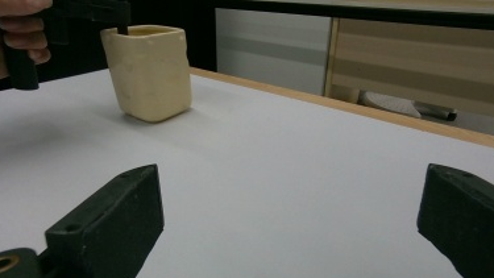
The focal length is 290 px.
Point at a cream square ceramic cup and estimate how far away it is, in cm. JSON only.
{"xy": [146, 53], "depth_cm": 33.0}
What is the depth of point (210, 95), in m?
0.480
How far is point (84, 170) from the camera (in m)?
0.285
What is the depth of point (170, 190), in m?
0.261
